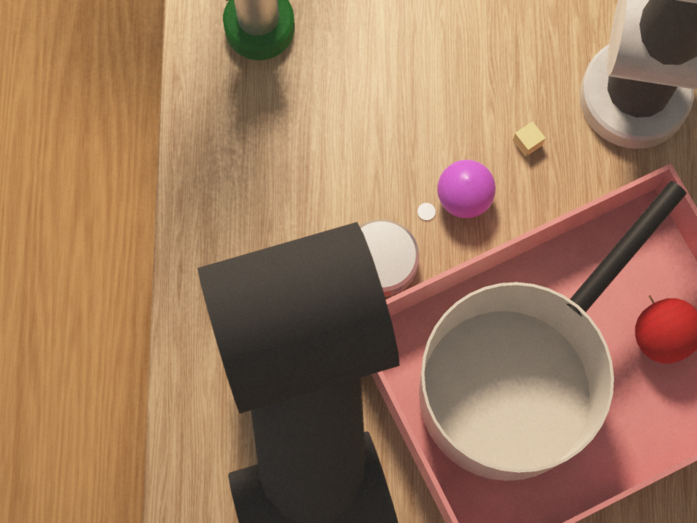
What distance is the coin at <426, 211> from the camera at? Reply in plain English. The camera is separated from the coin at <426, 211> by 156 centimetres.
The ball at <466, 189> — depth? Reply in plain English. The ball at <466, 189> sits 150 centimetres from the camera.
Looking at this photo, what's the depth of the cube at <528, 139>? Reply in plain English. The cube at <528, 139> has a depth from the camera of 156 centimetres.
